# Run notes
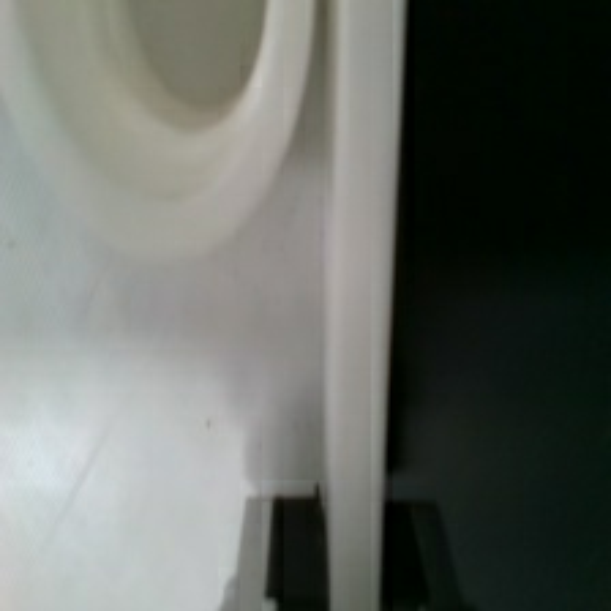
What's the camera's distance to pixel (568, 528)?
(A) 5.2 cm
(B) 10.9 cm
B
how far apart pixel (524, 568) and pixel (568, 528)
1.2 cm
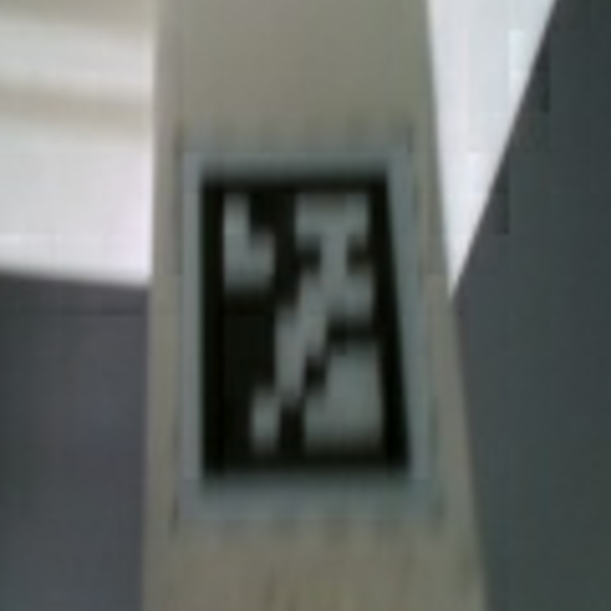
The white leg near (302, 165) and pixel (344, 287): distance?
0.9 cm
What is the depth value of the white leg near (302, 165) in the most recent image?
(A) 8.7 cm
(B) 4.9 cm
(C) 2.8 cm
A
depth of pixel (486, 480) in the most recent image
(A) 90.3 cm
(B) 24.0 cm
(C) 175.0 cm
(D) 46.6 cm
B
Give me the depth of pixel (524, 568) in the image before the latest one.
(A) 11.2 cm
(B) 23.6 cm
A
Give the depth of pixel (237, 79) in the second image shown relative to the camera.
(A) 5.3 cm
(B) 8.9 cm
B
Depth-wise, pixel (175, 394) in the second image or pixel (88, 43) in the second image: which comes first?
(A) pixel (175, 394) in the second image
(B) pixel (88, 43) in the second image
A
